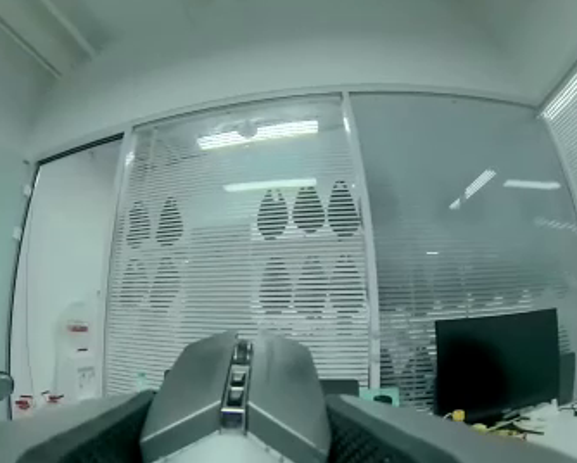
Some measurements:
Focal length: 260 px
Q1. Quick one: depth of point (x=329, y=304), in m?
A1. 1.048 m

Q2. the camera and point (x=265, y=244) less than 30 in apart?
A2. nope

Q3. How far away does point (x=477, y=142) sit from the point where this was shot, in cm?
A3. 119.7 cm

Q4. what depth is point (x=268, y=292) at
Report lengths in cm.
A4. 108.0 cm

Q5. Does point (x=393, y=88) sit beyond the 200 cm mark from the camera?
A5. nope

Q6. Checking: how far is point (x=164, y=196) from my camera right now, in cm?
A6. 123.5 cm

